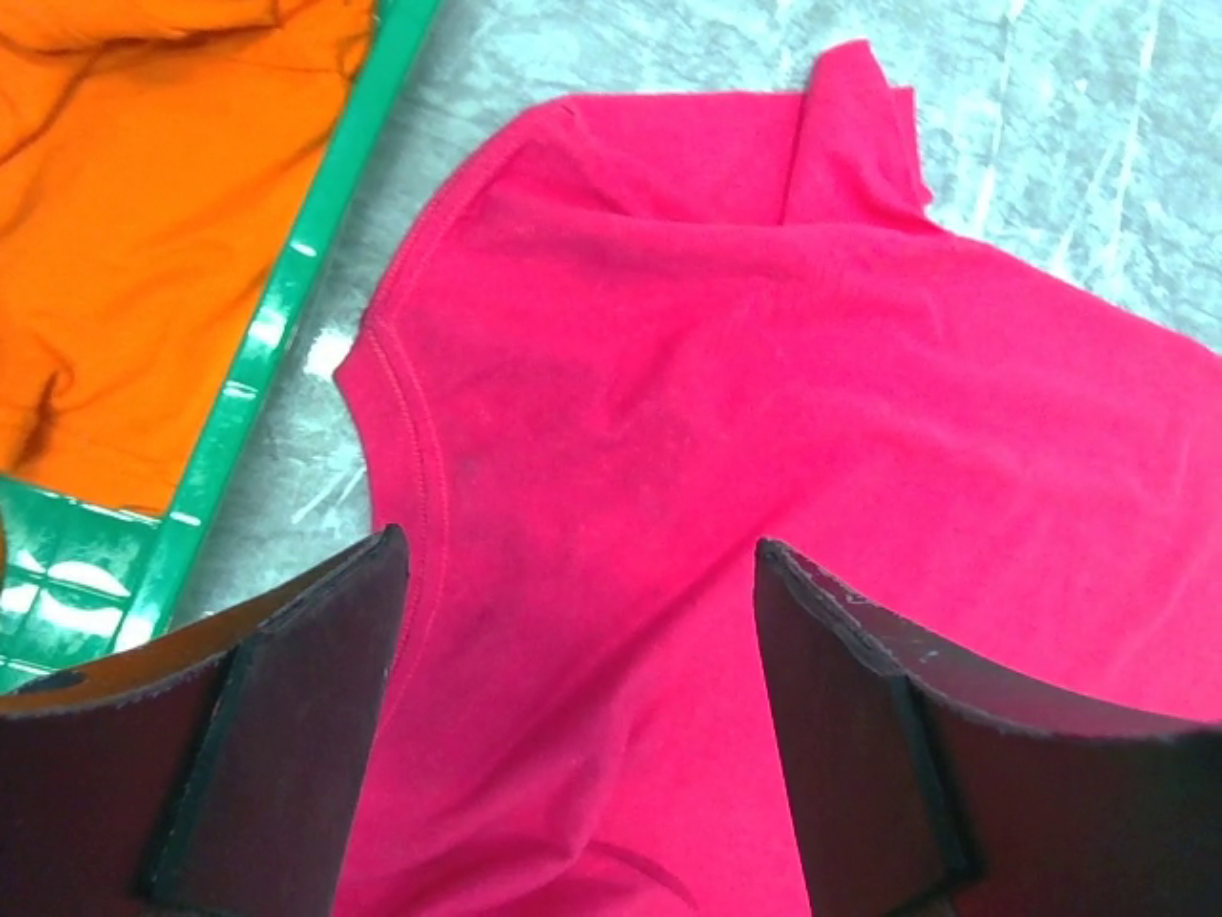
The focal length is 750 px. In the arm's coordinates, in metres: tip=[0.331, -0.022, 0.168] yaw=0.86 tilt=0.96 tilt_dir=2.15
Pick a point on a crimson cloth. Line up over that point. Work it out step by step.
Crimson cloth: pixel (764, 383)
Spot straight below the gripper: (447, 514)
Gap right in the picture ≈ 0.141 m
Gap up in the picture ≈ 0.059 m
Picture right, in the arm's axes = (cos(yaw), sin(yaw)) = (cos(0.86), sin(0.86)) = (0.652, 0.758)
Picture up, in the arm's axes = (-sin(yaw), cos(yaw)) = (-0.758, 0.652)
Move = gap right · picture right + gap up · picture up = 0.141 · (0.652, 0.758) + 0.059 · (-0.758, 0.652) = (0.047, 0.145) m
Goal = tip + move = (0.331, -0.022) + (0.047, 0.145) = (0.378, 0.123) m
Distance to move = √(0.047² + 0.145²) = 0.152 m
Lined up to begin with (within 0.02 m)? 0.152 ≥ 0.02, so no
